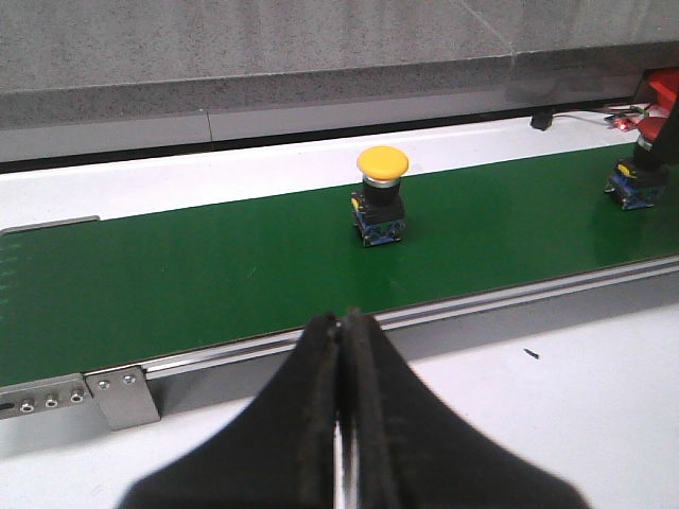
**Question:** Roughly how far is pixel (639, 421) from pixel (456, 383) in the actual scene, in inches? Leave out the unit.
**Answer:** 5.2

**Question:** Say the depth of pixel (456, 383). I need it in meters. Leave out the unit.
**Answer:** 0.407

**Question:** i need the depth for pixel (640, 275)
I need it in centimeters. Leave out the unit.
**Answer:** 42.3

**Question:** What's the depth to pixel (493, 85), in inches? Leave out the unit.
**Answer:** 26.1

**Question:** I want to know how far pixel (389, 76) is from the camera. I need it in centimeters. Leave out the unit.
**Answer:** 61.2

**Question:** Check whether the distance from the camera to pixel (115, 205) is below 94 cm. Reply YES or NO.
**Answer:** YES

